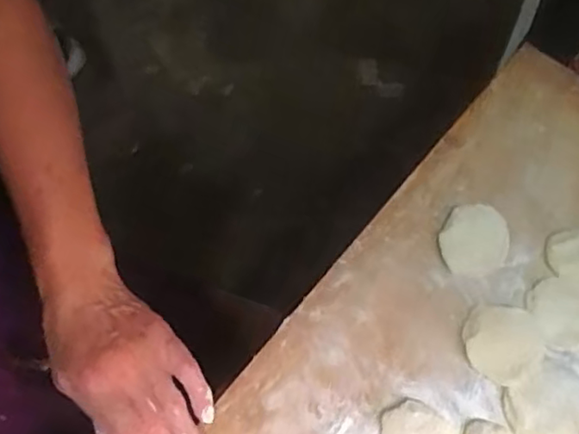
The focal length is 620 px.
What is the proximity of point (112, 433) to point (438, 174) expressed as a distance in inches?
12.97

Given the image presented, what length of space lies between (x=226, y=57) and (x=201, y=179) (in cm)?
31.9

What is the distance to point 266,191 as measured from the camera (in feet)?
4.798

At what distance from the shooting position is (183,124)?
1.551m

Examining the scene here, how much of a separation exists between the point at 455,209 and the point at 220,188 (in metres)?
1.025

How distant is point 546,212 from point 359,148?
96.1cm

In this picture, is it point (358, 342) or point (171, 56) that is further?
point (171, 56)

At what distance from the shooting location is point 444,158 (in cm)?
53.9

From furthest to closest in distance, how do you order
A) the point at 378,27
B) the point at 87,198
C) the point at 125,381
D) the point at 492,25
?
the point at 378,27, the point at 492,25, the point at 87,198, the point at 125,381

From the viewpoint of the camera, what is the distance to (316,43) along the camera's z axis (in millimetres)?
1482

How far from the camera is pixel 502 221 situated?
509mm

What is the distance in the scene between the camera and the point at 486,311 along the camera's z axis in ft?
1.591

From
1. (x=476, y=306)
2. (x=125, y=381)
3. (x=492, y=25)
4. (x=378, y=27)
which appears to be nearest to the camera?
(x=125, y=381)

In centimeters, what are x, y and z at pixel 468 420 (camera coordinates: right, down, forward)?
(13.1, 14.9, 45.3)

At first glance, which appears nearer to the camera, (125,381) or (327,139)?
(125,381)

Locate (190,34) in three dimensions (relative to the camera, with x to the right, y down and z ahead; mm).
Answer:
(-247, -456, 1551)

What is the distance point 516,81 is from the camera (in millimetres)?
566

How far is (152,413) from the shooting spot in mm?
402

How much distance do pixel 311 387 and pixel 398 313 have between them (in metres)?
0.090

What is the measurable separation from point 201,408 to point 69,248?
0.145m

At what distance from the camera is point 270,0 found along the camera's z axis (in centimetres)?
148.2

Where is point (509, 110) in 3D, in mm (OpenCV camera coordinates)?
(197, -95, 556)
